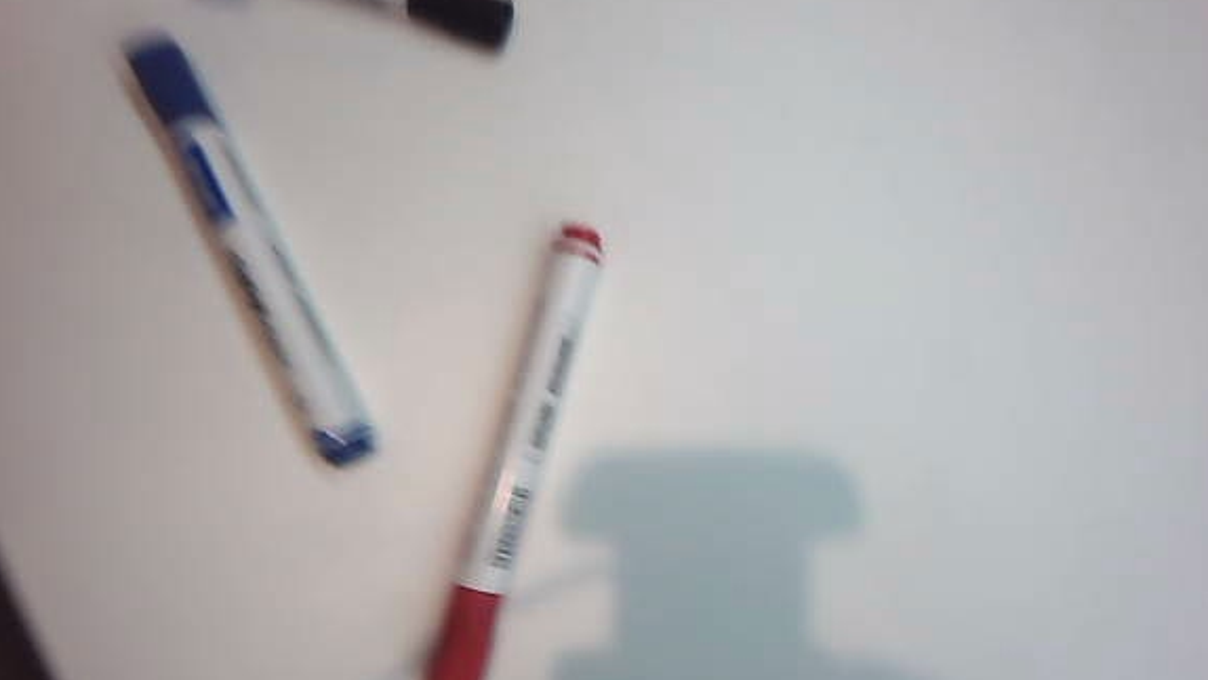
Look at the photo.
Q: How wide must the gripper open to fit around the blue marker? Tell me briefly.
A: My estimate is 1.6 centimeters.
Q: Determine the length of the blue marker. Tell me briefly.
A: About 14.5 centimeters, I think.
